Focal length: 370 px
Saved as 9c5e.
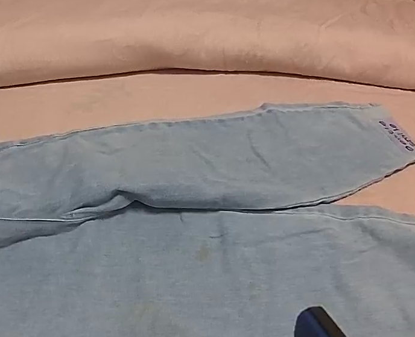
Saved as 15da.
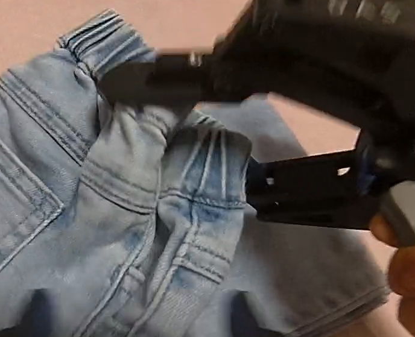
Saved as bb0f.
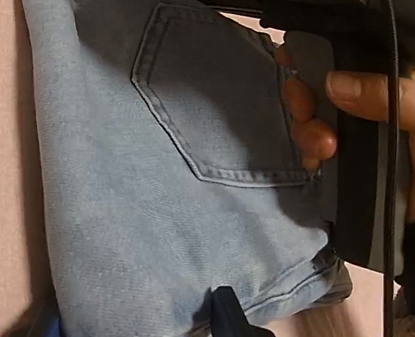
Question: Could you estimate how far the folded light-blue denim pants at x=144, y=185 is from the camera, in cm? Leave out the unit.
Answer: 13.6

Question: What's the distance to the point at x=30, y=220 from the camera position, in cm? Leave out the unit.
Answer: 11.3

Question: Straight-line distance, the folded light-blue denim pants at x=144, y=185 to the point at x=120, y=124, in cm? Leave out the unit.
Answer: 2.7

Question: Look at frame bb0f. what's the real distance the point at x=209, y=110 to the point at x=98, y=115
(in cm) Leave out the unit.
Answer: 5.6

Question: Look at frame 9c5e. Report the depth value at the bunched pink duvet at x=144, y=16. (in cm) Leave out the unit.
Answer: 54.1

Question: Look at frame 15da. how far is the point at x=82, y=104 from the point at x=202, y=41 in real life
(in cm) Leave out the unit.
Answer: 22.4

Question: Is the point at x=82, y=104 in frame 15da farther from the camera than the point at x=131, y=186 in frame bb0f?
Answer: Yes.

